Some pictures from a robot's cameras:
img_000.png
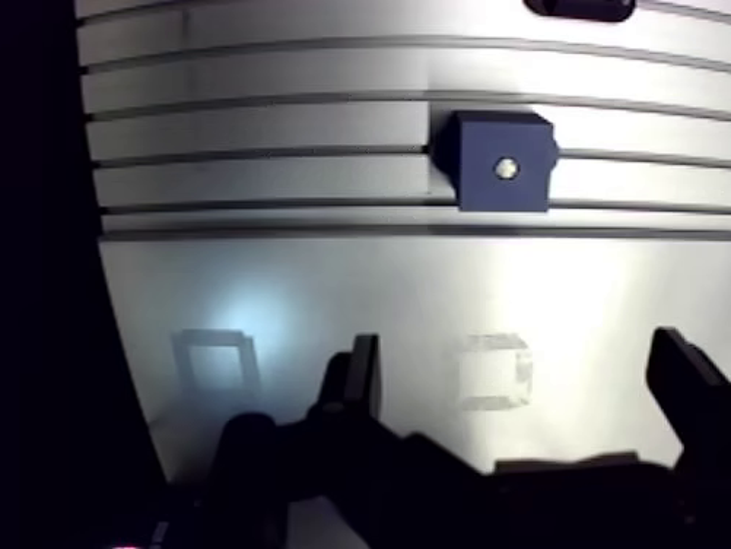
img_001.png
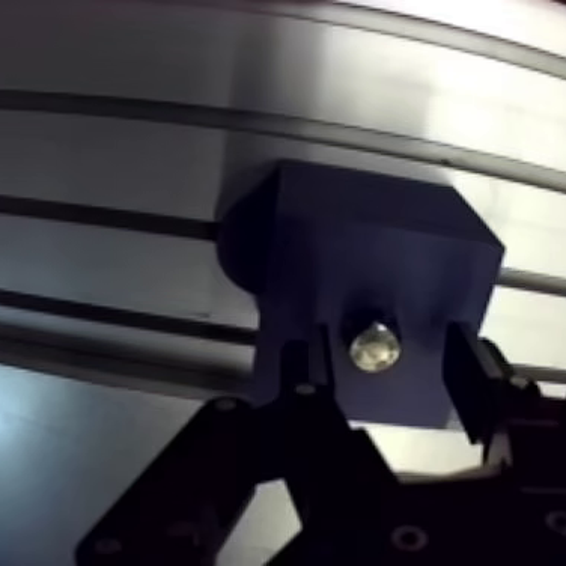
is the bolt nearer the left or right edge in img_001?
Right
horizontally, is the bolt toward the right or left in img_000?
Right
